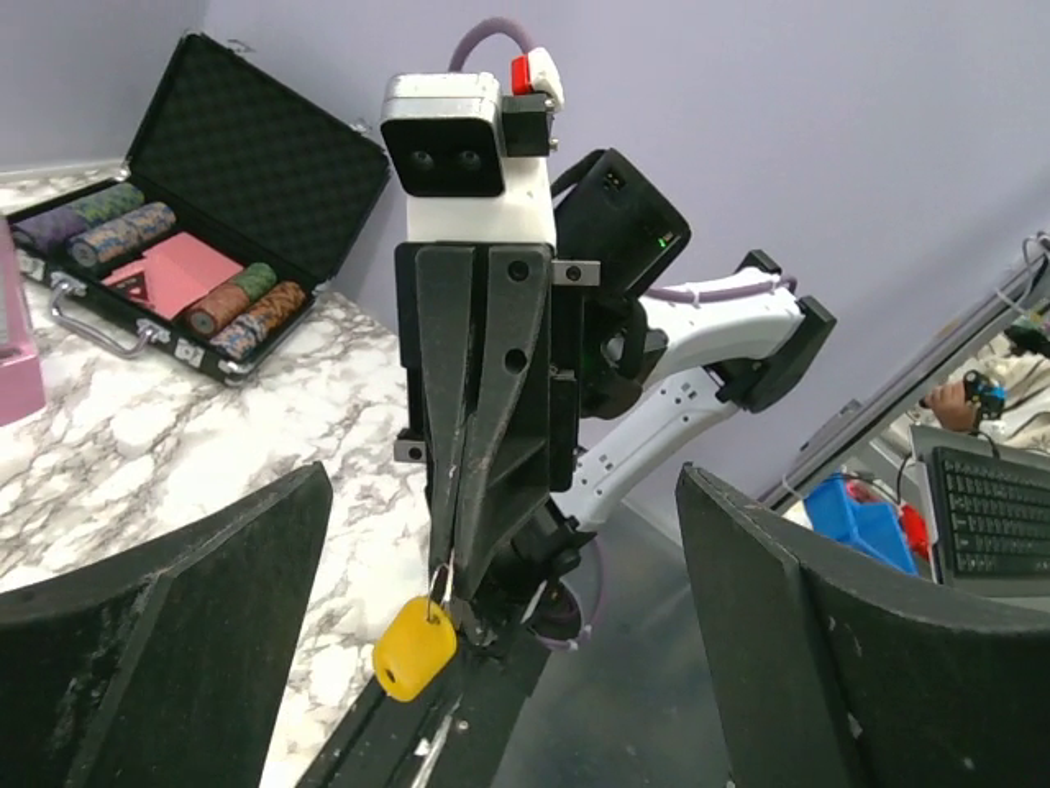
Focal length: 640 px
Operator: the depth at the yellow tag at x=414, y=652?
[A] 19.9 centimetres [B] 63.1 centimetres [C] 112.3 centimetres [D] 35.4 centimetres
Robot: [A] 19.9 centimetres
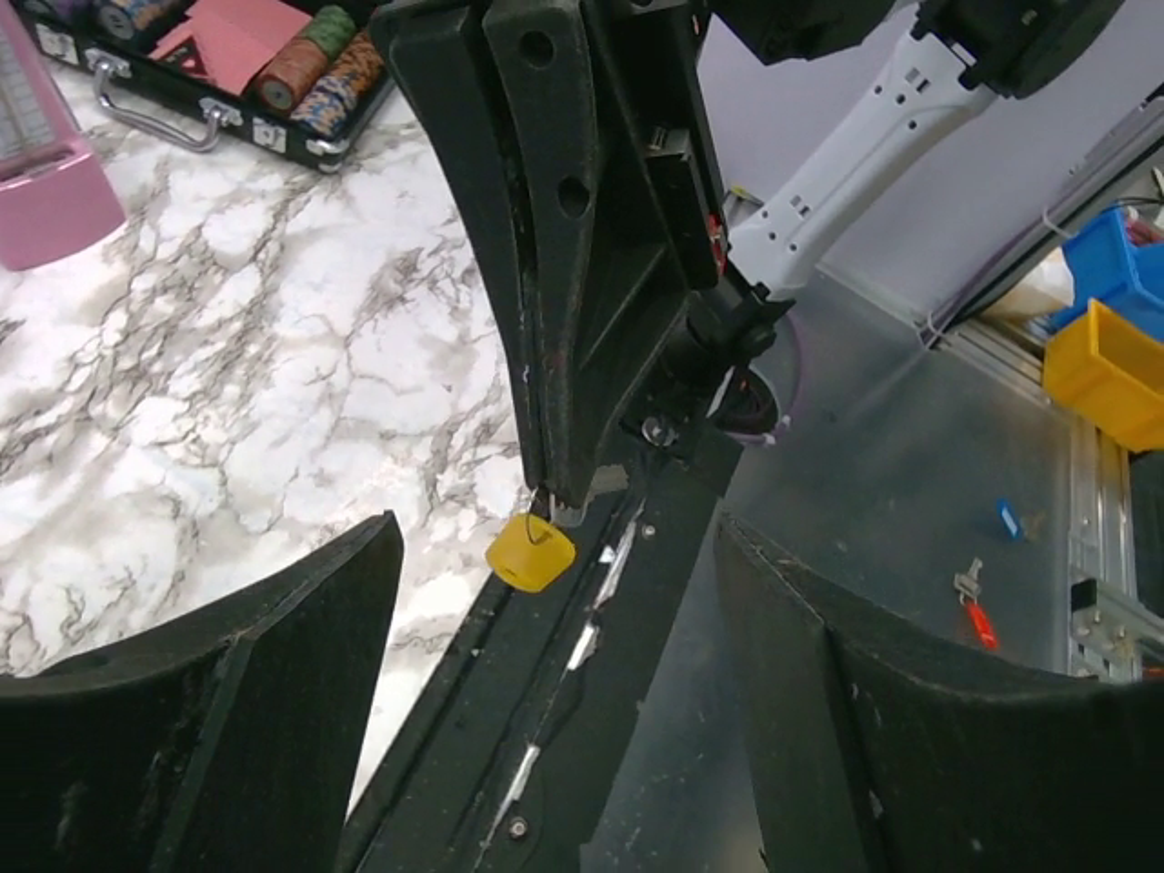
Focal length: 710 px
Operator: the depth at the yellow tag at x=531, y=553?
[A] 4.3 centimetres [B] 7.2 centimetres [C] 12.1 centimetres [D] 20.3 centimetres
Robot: [D] 20.3 centimetres
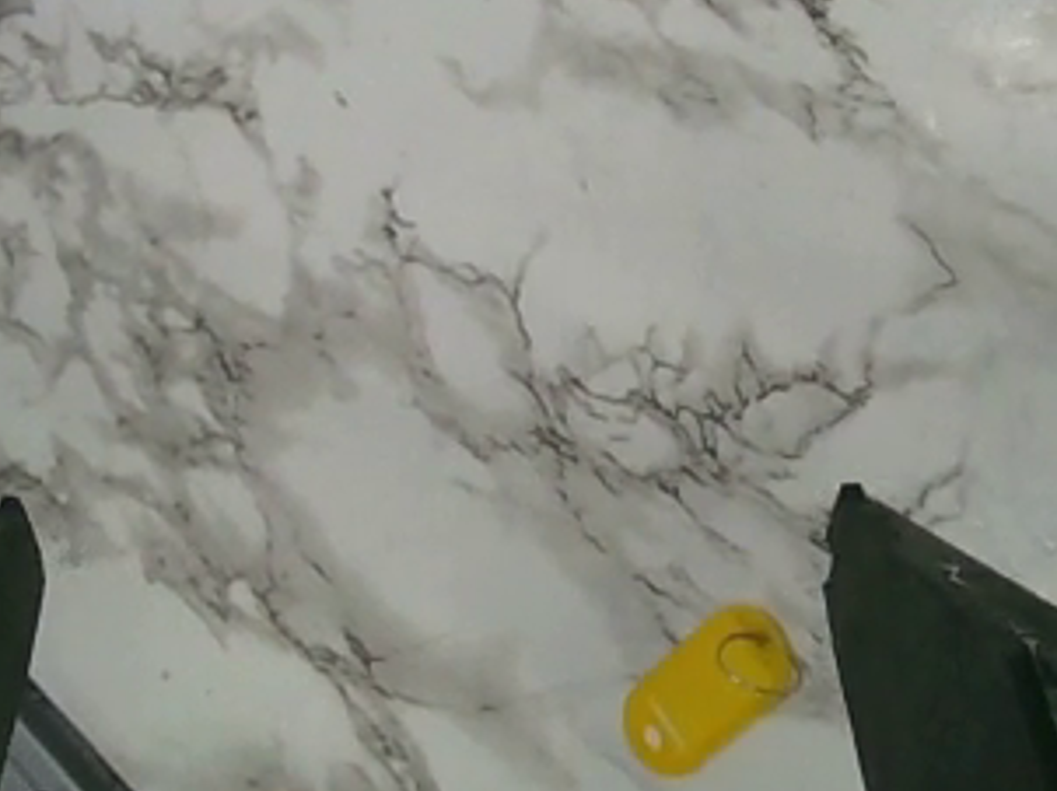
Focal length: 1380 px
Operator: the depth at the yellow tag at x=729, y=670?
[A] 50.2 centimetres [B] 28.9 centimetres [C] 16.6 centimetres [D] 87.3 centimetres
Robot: [B] 28.9 centimetres
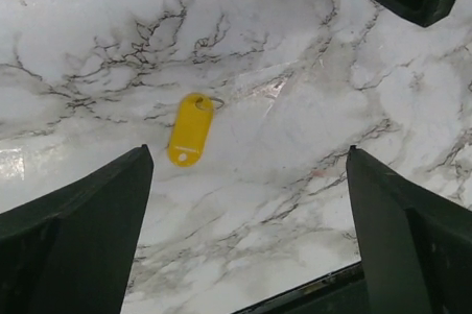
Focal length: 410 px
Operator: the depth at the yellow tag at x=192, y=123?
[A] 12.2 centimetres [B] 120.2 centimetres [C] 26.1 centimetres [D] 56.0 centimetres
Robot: [C] 26.1 centimetres
